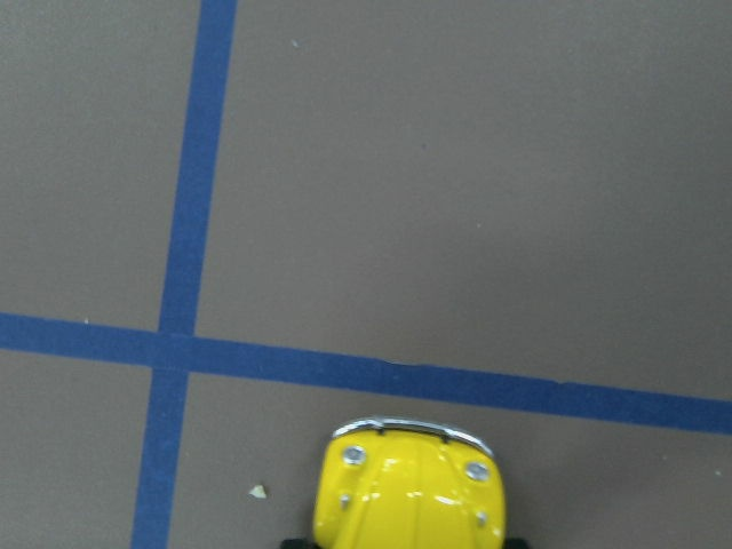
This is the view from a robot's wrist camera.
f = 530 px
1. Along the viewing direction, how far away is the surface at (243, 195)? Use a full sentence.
The estimated depth of the surface at (243, 195) from the camera is 0.154 meters.
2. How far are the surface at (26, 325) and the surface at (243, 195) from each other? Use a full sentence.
The segment joining the surface at (26, 325) and the surface at (243, 195) has a length of 0.072 meters.
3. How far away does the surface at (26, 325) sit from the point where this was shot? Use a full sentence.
Along the camera's viewing axis, the surface at (26, 325) is 0.151 meters out.
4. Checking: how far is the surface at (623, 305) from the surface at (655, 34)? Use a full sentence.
Going straight from the surface at (623, 305) to the surface at (655, 34) covers 0.083 meters.
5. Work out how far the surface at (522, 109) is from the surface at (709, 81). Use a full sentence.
The real-world distance between the surface at (522, 109) and the surface at (709, 81) is approximately 0.060 meters.
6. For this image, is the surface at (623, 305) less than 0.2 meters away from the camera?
Yes
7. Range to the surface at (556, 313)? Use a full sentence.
From the viewpoint of this photo, the surface at (556, 313) is 0.159 meters away.
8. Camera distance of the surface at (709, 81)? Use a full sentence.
The surface at (709, 81) lies at roughly 0.162 meters from the camera.
